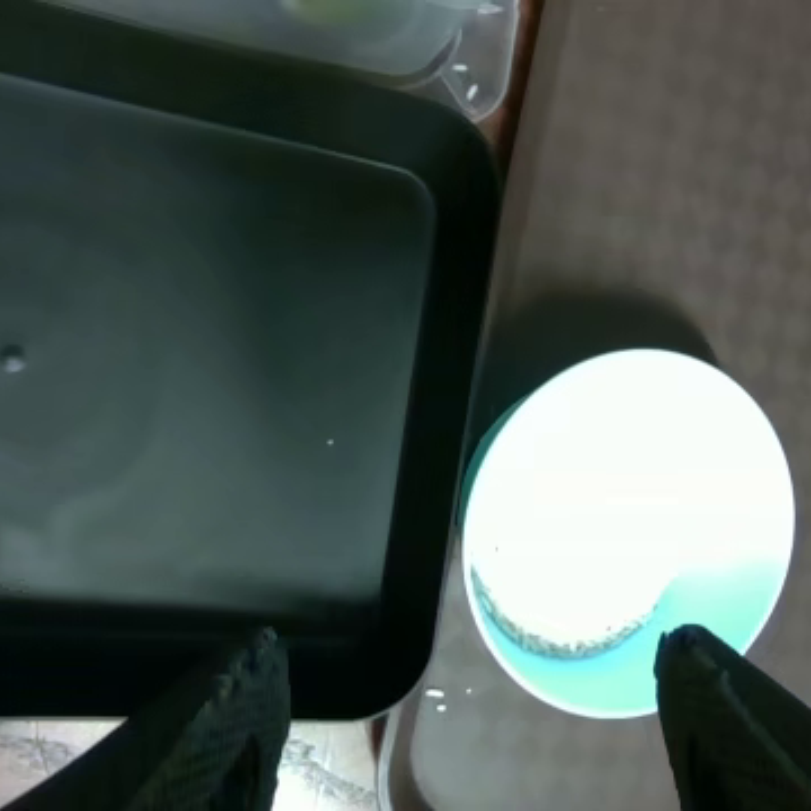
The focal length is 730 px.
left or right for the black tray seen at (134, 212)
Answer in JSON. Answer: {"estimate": "left"}
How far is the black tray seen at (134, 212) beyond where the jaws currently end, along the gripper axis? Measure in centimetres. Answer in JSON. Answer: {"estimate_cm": 16.0}
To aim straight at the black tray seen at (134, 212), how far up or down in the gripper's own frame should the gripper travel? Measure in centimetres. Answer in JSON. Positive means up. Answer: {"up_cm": 2.6}
